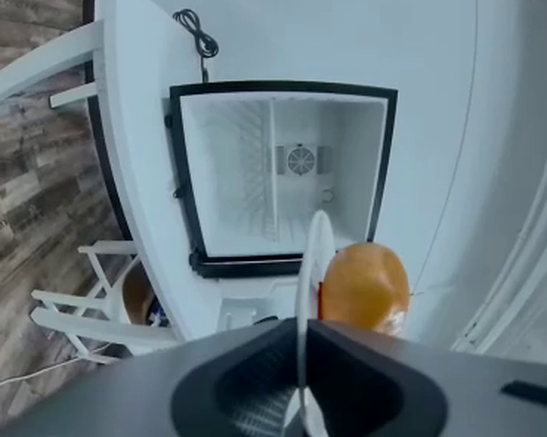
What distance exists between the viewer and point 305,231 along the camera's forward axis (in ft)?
2.09

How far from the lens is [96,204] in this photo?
1.05m

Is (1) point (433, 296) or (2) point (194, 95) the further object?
(1) point (433, 296)

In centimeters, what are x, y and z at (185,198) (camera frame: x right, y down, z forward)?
(-19.7, -4.4, 49.0)

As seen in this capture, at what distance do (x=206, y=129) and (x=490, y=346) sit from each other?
2753mm

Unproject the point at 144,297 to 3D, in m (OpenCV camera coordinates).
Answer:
(-0.454, 0.274, 0.720)

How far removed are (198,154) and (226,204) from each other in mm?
256

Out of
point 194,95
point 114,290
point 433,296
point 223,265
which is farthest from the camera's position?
point 433,296

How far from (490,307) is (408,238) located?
119.7 centimetres

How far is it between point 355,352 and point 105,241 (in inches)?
50.50

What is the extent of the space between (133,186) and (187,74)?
13.97 inches

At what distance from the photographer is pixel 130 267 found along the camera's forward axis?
0.77 m

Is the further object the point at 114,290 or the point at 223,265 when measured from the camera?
the point at 114,290

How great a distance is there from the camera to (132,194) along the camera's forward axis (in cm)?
34.8

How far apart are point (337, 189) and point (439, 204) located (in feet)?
3.18

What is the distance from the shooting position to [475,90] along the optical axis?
0.85 m

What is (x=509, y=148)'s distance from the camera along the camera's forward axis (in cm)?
98.6

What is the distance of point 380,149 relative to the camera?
43.9 centimetres

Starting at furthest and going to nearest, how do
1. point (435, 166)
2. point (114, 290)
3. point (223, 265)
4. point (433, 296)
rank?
point (433, 296), point (435, 166), point (114, 290), point (223, 265)

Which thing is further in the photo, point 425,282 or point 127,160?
point 425,282

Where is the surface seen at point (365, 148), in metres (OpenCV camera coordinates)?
(0.222, -0.173, 0.497)

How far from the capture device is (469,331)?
1.58 m

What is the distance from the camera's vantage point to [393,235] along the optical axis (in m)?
1.28
